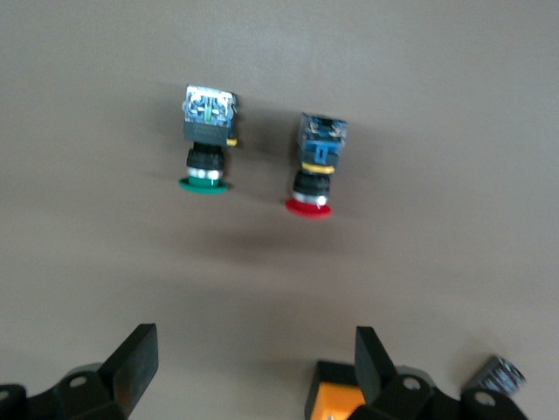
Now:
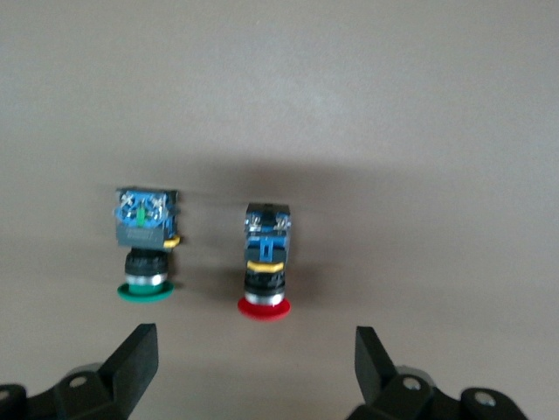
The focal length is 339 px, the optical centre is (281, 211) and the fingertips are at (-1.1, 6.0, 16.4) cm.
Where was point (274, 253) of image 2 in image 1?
[328, 157]
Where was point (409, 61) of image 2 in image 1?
out of view
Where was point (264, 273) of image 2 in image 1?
[317, 173]
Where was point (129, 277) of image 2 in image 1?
[190, 170]
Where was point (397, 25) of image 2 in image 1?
out of view
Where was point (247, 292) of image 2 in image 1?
[295, 192]
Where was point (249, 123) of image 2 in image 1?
[311, 34]
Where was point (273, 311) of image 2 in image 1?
[317, 210]
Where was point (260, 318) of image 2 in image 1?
[305, 215]
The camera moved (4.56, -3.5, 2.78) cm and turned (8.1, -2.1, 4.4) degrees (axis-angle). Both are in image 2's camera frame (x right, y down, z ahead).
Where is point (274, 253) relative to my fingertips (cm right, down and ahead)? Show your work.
Same point in image 1: (328, 157)
Lens distortion: small
Corrected for the turn = (328, 157) rotated by (-8.1, 2.1, -4.4) degrees = (338, 201)
Shift in x = 338 - 274 = 64 px
Pixels from centre = 338 - 281 = 57 px
Depth = (focal length * move right - pixels from centre * move ahead) / shift = (339 * 4.56 - 57 * 2.78) / 64 = (1545.84 - 158.46) / 64 = 1387.38 / 64 = 21.7 cm
Right of the camera = (x - centre x) * depth / focal length = (274 - 281) * 21.7 / 339 = -0.4 cm
Down from the camera = (y - centre y) * depth / focal length = (253 - 211) * 21.7 / 339 = 2.7 cm
From the fingertips = (right, down, depth) - fingertips = (-0.4, 2.7, 21.7) - (-1.1, 6.0, 16.4) = (0.7, -3.3, 5.3) cm
Between the fingers? no
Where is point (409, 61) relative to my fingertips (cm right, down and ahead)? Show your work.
Same point in image 1: out of view, so can't triangulate
Depth by eye ≈ 22.6 cm
Right of the camera = (x - centre x) * depth / focal length = (409 - 281) * 22.6 / 339 = 8.5 cm
Down from the camera = (y - centre y) * depth / focal length = (61 - 211) * 22.6 / 339 = -10.0 cm
From the fingertips = (right, down, depth) - fingertips = (8.5, -10.0, 22.6) - (-1.1, 6.0, 16.4) = (9.6, -16.0, 6.2) cm
Between the fingers? no
